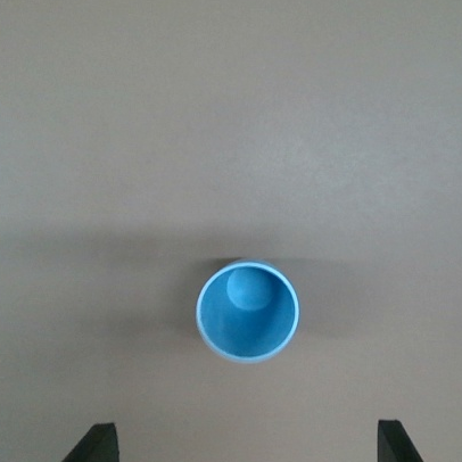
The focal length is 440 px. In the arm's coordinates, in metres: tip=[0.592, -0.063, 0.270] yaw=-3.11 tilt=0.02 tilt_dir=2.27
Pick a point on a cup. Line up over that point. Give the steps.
Cup: at (248, 314)
Going straight down, the gripper lands at: (259, 295)
Error right in the image ≈ -0.011 m
Error up in the image ≈ -0.018 m
Image right, in the arm's axes = (cos(yaw), sin(yaw)) = (cos(-3.11), sin(-3.11)) = (-1.000, -0.032)
Image up, in the arm's axes = (-sin(yaw), cos(yaw)) = (0.032, -1.000)
Move = error right × image right + error up × image up = -0.011 × (-1.000, -0.032) + (-0.018) × (0.032, -1.000) = (0.010, 0.018) m
Goal = tip + move = (0.592, -0.063) + (0.010, 0.018) = (0.602, -0.045) m
Length of the move = √(0.010² + 0.018²) = 0.021 m
Lined up before moving (within 0.02 m)? 0.021 ≥ 0.02, so no
